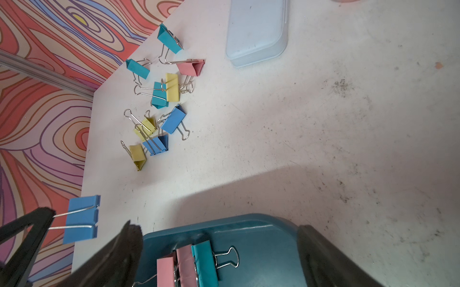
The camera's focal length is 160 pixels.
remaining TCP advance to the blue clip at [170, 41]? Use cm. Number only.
34.9
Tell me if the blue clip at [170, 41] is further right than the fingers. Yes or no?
No.
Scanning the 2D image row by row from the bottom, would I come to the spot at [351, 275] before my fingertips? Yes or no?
Yes.
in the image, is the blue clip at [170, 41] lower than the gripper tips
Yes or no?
No.
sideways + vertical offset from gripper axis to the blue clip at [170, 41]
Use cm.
left 11.8 / up 11.8
